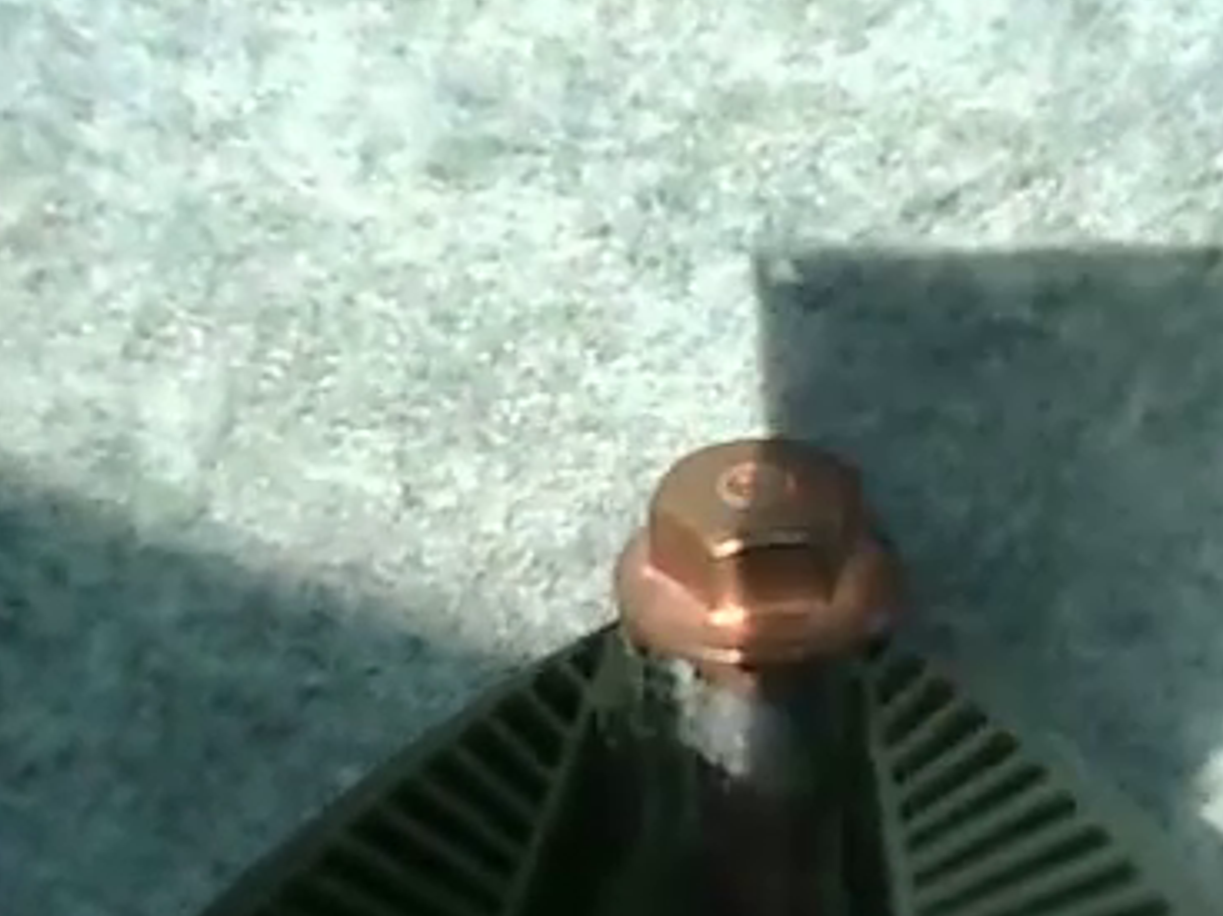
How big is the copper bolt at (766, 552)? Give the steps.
True size ≈ 1.9 cm
Opposite edges: (624, 552), (888, 552)
Size in the image = 888 − 624 = 264 px
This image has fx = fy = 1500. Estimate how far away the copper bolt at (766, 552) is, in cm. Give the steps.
Depth = focal length × true size ÷ size in the image = 1500 × 1.9 ÷ 264 = 10.8 cm
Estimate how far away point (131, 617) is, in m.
0.117
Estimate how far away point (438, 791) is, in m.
0.104
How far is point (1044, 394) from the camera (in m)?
0.107
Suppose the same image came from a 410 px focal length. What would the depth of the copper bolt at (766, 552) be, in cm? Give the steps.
Depth = focal length × true size ÷ size in the image = 410 × 1.9 ÷ 264 = 3.0 cm
